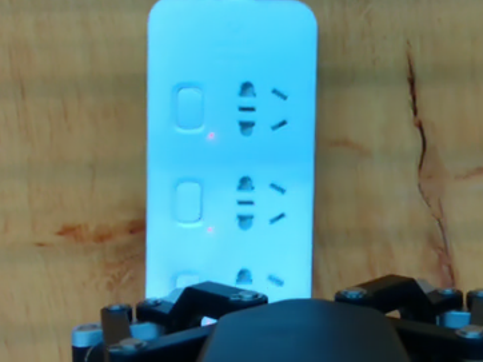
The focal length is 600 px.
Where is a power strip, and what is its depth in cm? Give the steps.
Location: (234, 43)
Endpoints: (146, 140), (313, 144)
Span in the image = sqrt((313 - 146)^2 + (144 - 140)^2) = 167 px
True span ≈ 7.3 cm
Depth = focal length * true span / span in the image = 600 * 7.3 / 167 = 26.2 cm
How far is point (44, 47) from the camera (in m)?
0.29
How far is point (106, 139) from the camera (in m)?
0.29
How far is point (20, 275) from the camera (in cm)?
29.3
